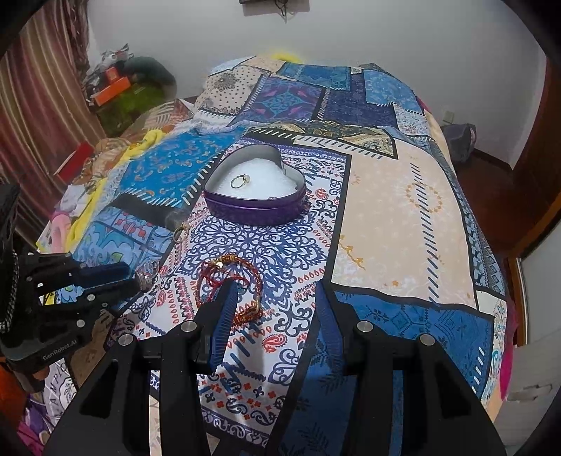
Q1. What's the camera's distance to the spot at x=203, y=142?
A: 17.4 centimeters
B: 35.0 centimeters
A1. B: 35.0 centimeters

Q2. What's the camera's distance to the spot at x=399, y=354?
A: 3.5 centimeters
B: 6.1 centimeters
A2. B: 6.1 centimeters

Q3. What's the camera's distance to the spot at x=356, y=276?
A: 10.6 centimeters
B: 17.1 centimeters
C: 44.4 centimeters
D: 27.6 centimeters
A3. B: 17.1 centimeters

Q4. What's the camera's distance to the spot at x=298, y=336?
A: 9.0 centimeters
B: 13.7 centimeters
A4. B: 13.7 centimeters

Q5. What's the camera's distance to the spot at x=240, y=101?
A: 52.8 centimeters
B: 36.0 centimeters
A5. A: 52.8 centimeters

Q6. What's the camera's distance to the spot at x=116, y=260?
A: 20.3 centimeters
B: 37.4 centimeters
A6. A: 20.3 centimeters

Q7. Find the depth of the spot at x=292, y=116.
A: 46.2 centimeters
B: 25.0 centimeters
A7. A: 46.2 centimeters

